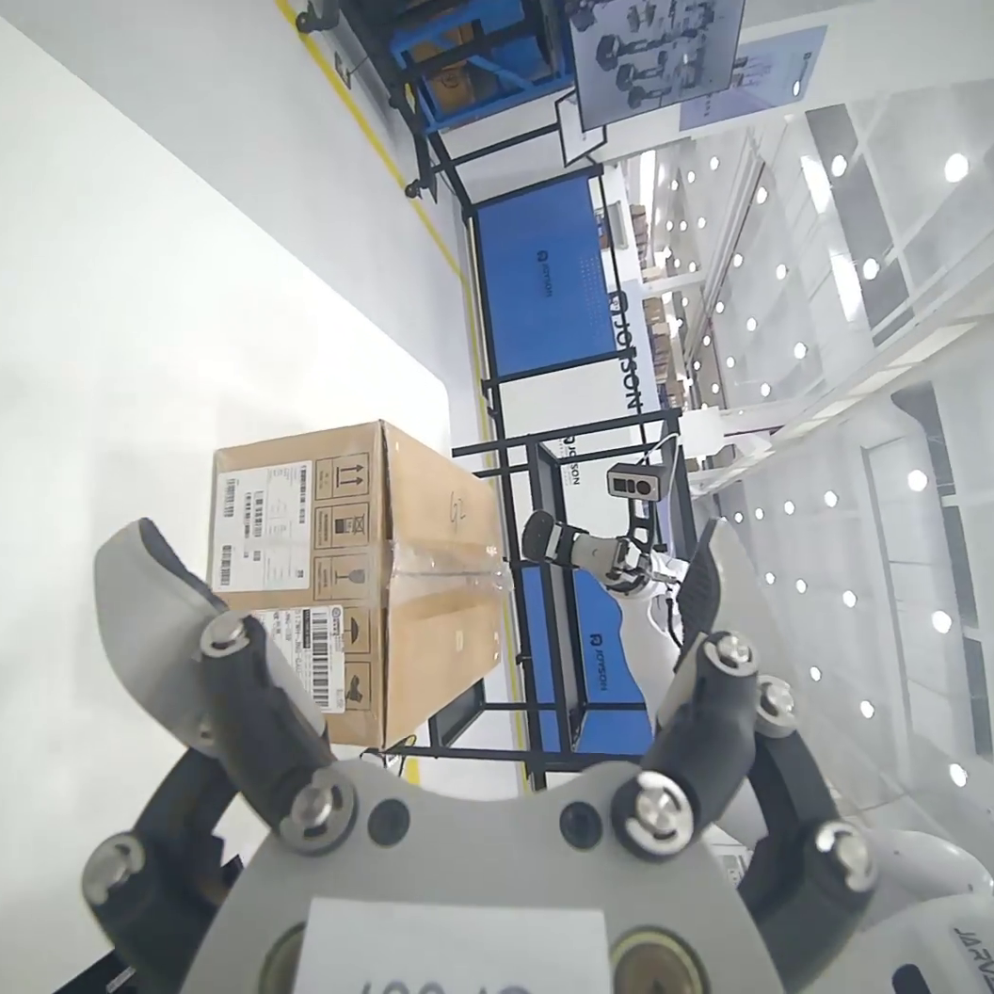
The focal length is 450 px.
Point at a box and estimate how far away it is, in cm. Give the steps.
Location: (360, 547)
Edge pixels: (334, 429), (386, 745)
Span in pixels = sqrt((386 - 334)**2 + (745 - 429)**2) = 320 px
Actual span ~ 23.8 cm
Depth = focal length * actual span / span in pixels = 450 * 23.8 / 320 = 33.5 cm
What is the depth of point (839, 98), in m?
2.839
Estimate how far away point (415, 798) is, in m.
0.061
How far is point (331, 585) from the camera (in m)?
0.336
